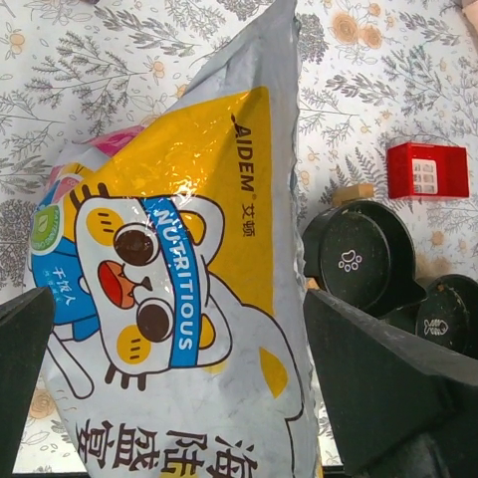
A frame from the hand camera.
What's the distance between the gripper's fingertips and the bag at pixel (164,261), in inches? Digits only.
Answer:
3.5
